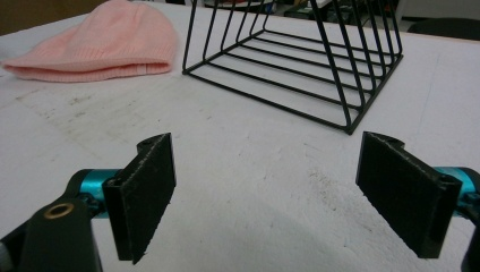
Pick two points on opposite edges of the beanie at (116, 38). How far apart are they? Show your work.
Real size ≈ 18.5 cm
Opposite edges: (32, 49), (175, 32)
Apparent size = √((175 - 32)² + (49 - 32)²) = 144 px
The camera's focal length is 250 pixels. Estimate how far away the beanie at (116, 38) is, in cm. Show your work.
Distance from the camera = focal length · real size / apparent size = 250 · 18.5 / 144 = 32.1 cm
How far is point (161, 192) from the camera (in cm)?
8.7
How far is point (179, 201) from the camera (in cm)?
15.0
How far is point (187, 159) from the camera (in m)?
0.177
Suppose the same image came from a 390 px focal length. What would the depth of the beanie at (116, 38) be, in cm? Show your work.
Distance from the camera = focal length · real size / apparent size = 390 · 18.5 / 144 = 50.1 cm
